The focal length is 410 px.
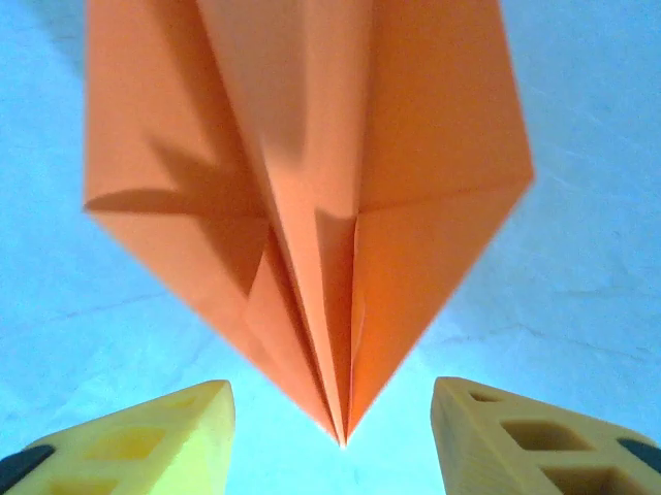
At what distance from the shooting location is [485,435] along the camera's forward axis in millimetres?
65

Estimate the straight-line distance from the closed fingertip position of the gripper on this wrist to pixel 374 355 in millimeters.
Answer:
41

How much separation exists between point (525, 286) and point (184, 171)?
11.4 cm

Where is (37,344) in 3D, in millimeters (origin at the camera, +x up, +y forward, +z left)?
(-40, 167, 120)

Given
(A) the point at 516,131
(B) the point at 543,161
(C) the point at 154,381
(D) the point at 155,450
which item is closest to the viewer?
(D) the point at 155,450

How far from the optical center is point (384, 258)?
0.121m

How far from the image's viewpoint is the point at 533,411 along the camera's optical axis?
0.073 meters

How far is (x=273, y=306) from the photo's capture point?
0.423 ft

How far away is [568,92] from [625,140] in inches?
0.88

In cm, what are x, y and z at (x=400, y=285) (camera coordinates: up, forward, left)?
(-1.1, 11.9, -2.2)

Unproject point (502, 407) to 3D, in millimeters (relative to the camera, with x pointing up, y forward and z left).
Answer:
(-29, 75, -33)

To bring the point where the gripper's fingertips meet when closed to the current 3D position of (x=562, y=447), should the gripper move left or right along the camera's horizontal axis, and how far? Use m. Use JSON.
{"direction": "right", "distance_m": 0.039}

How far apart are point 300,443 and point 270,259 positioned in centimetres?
9.1

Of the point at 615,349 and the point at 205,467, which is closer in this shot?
the point at 205,467

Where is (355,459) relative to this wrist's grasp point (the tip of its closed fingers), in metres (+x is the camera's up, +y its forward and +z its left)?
(-0.054, 0.078, -0.011)

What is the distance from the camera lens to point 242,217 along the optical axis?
0.127 meters

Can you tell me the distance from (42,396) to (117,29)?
0.524ft

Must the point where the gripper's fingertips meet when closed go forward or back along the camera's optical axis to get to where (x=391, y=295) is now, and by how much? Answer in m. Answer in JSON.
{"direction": "forward", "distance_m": 0.029}

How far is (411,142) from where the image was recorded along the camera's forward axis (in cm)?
10.9

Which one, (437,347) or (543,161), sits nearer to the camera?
(543,161)

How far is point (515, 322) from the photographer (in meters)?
0.140

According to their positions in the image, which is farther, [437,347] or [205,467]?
[437,347]

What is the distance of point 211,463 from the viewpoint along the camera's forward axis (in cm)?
7.9

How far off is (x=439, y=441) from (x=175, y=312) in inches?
4.20

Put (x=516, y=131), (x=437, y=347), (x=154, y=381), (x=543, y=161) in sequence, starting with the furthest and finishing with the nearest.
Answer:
(x=154, y=381) → (x=437, y=347) → (x=543, y=161) → (x=516, y=131)

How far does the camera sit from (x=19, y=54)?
4.95 inches

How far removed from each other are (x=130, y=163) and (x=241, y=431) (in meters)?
0.121
